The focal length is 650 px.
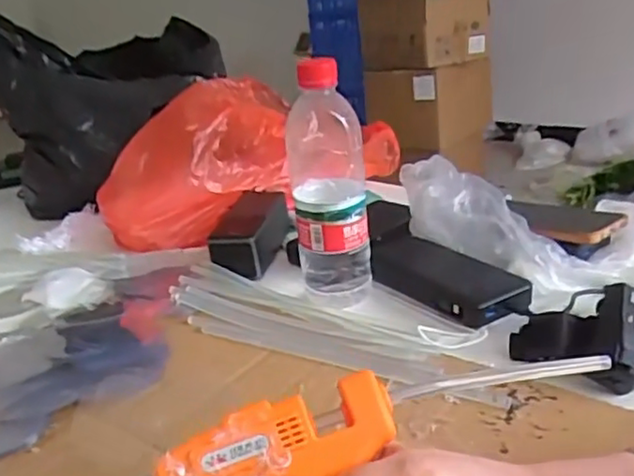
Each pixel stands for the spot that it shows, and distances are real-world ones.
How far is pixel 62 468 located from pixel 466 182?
0.41m

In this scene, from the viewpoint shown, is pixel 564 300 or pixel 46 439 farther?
pixel 564 300

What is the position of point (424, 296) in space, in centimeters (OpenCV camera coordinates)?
(9.6, 5.3, 57.6)

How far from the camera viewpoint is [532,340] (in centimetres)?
48.9

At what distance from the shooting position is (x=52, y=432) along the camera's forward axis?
0.46 metres

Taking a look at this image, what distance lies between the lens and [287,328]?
552 millimetres

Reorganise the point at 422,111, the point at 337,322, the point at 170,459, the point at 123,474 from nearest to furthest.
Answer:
the point at 170,459, the point at 123,474, the point at 337,322, the point at 422,111

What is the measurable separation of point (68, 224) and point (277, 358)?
0.46m

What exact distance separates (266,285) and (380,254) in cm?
11.6

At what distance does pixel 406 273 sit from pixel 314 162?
13.3 cm

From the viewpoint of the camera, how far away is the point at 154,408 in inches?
18.49

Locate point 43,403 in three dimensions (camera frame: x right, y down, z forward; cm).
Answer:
(-20.1, 12.2, 47.4)

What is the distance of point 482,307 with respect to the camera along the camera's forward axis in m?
0.53

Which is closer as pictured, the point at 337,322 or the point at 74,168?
the point at 337,322

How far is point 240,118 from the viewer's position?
2.569 ft

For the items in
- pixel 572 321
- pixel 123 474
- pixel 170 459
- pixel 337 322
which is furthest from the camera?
pixel 337 322

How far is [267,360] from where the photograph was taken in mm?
517

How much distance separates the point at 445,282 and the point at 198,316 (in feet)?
0.74

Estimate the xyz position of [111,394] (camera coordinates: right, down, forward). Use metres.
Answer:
(-0.153, 0.117, 0.481)

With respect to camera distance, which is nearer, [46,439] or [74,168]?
[46,439]

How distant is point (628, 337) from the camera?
1.419ft

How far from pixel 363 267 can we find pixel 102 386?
26.0cm

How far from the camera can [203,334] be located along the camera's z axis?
0.57m
